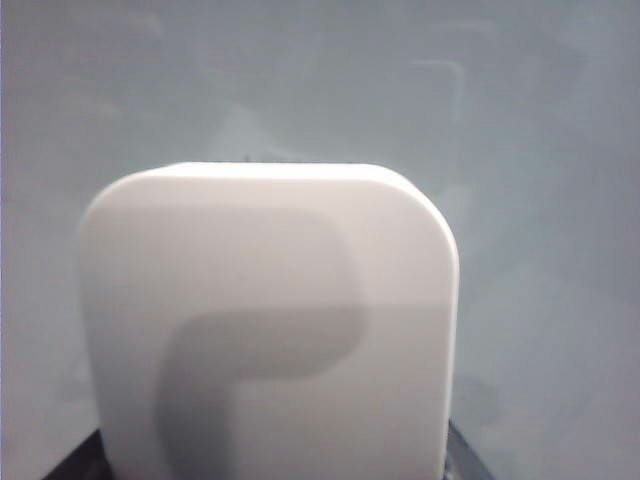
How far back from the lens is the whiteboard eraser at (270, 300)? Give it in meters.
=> Estimated at 0.078 m.
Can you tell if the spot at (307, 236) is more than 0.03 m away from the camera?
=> Yes
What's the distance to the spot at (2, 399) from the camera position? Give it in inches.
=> 17.5 in or so.
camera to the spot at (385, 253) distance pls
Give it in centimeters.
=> Roughly 7.7 cm from the viewpoint.
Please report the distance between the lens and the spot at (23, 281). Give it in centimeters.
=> Looks like 38.5 cm.
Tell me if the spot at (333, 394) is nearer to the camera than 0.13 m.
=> Yes
